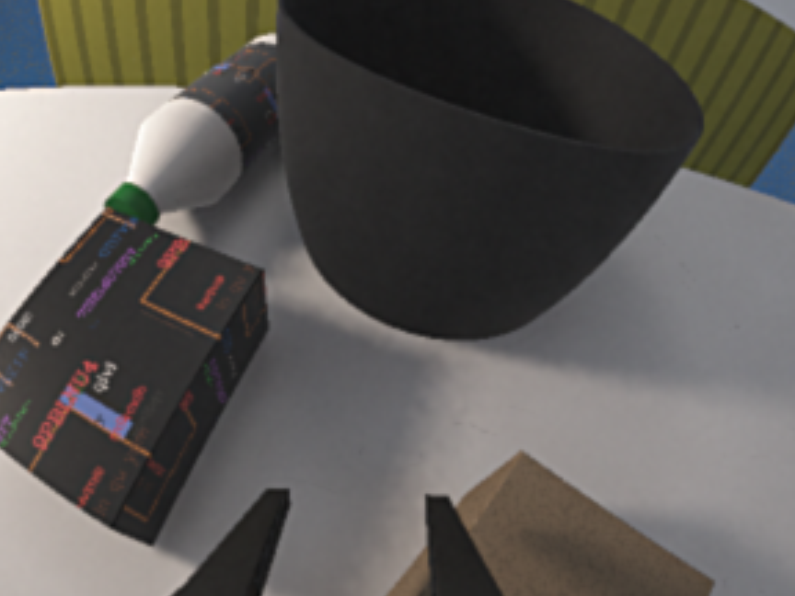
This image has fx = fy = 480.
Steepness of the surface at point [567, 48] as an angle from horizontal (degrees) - 88°
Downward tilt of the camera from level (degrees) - 53°
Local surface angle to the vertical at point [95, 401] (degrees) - 90°
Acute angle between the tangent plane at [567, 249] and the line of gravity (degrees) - 4°
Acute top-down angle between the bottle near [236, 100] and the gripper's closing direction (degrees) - 73°
